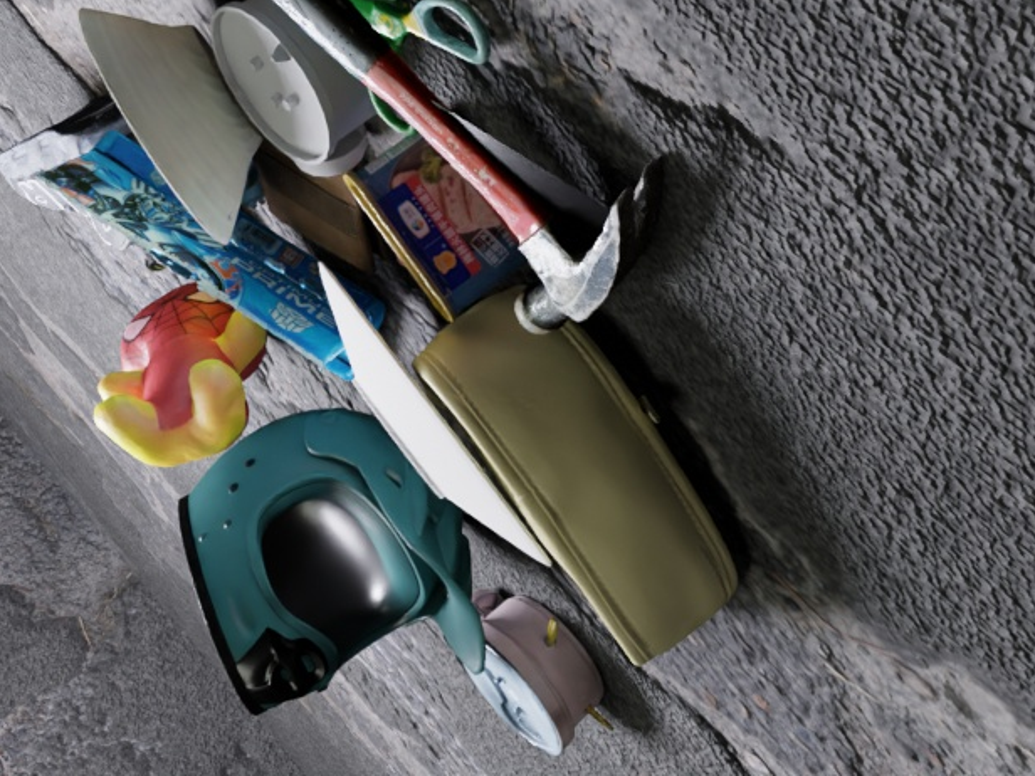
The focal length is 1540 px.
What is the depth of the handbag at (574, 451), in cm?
89.4
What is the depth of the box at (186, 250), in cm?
109.5
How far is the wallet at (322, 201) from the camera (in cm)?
102.7
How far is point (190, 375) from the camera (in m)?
1.229
